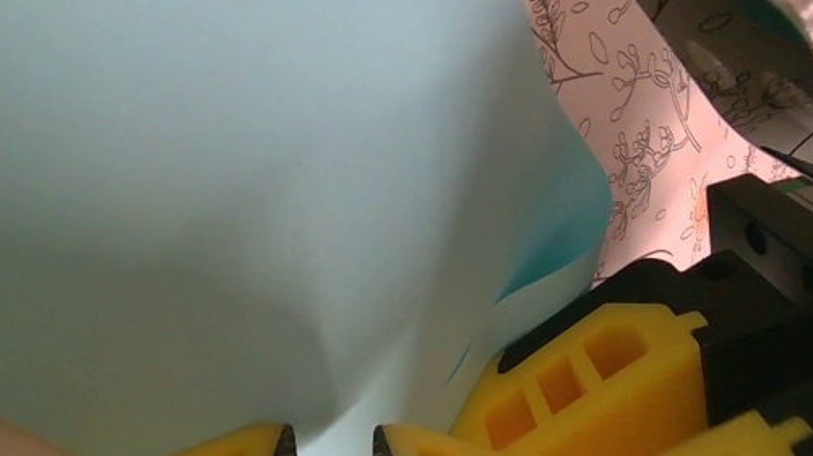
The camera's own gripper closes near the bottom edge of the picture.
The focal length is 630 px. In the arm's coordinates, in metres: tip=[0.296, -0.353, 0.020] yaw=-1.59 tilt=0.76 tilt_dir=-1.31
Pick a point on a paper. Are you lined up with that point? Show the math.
Paper: at (203, 154)
Where the gripper would land if lowered vertically: (307, 434)
Error right in the picture ≈ -0.016 m
Error up in the picture ≈ 0.046 m
Picture right, in the arm's axes = (cos(yaw), sin(yaw)) = (cos(-1.59), sin(-1.59)) = (-0.019, -1.000)
Picture up, in the arm's axes = (-sin(yaw), cos(yaw)) = (1.000, -0.019)
Move = error right * picture right + error up * picture up = -0.016 * (-0.019, -1.000) + 0.046 * (1.000, -0.019) = (0.046, 0.015) m
New position = tip + move = (0.296, -0.353) + (0.046, 0.015) = (0.342, -0.338) m
Length of the move = sqrt(0.046^2 + 0.015^2) = 0.048 m
Lined up (within 0.02 m)? 0.048 >= 0.02, so no
